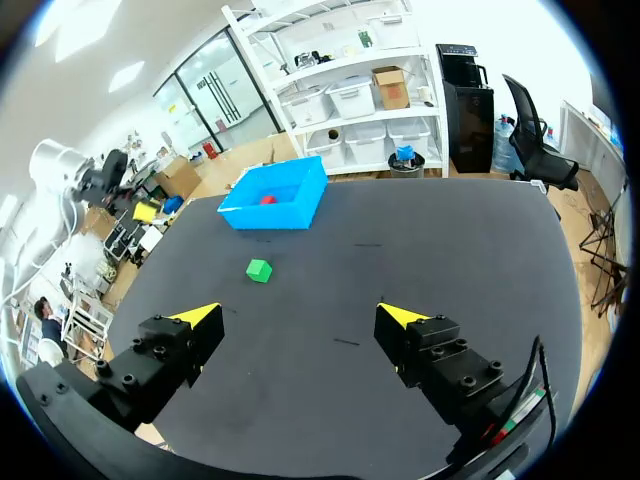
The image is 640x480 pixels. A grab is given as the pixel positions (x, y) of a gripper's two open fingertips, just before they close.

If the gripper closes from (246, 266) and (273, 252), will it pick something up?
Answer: No

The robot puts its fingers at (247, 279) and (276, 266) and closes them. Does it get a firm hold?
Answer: Yes

